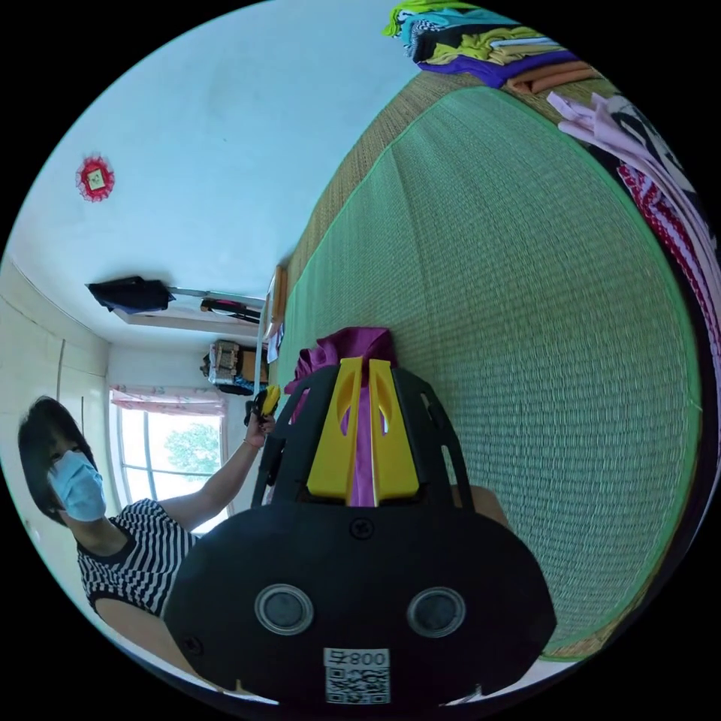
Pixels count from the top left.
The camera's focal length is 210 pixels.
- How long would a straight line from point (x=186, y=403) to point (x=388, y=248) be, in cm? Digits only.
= 453.0
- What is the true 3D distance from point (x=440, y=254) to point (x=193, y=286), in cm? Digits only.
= 211.6
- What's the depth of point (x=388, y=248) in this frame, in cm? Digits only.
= 40.2
